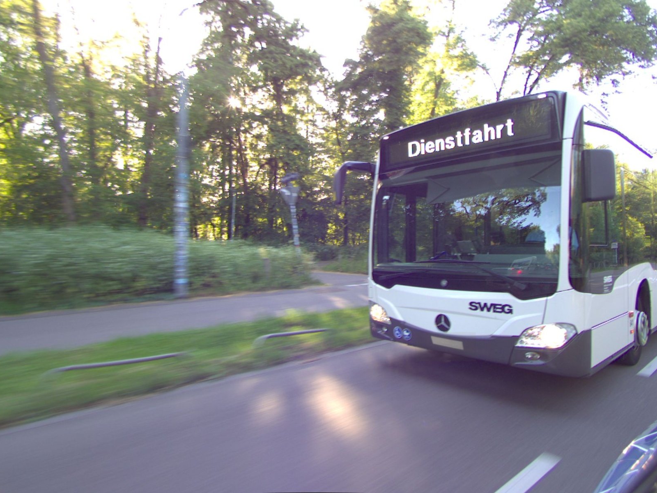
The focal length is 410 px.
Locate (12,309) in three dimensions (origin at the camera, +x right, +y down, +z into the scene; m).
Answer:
(-5.59, 1.08, 7.04)

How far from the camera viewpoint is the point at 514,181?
442 centimetres

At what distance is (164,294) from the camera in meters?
8.96

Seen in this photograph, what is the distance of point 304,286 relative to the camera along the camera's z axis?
11.9m

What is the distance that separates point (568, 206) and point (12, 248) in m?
8.80

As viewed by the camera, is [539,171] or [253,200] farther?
[253,200]

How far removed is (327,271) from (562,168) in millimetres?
14166

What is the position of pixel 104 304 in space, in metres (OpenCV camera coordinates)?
(-4.47, 1.11, 7.99)

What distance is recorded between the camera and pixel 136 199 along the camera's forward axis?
55.9 feet

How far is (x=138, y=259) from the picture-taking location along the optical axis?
355 inches

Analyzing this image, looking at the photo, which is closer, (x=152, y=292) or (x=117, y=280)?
(x=117, y=280)

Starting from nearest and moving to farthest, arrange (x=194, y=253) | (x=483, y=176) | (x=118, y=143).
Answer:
(x=483, y=176)
(x=194, y=253)
(x=118, y=143)

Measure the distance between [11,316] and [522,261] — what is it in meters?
7.85

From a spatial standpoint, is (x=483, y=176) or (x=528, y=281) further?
(x=483, y=176)

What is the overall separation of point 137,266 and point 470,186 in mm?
7082

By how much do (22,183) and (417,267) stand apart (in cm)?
2642

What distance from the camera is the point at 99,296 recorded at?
8160 millimetres

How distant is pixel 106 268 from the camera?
26.6ft

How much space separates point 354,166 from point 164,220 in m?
16.1

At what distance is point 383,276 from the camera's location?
17.9ft

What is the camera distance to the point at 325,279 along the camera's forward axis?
47.2 feet

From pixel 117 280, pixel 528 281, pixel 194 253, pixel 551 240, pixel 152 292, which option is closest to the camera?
pixel 528 281

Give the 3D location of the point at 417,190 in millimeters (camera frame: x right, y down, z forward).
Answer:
(1352, -831, 6257)
